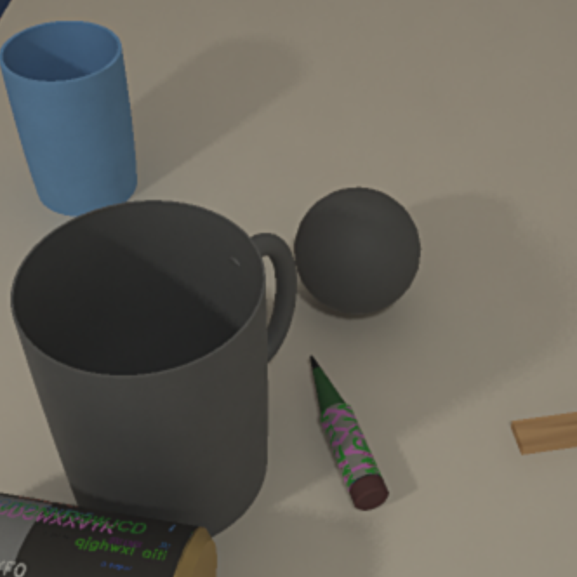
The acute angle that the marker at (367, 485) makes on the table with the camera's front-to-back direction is 17°.
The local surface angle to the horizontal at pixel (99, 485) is 89°.
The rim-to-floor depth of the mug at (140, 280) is 11.2 centimetres.
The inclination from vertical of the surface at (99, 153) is 2°.
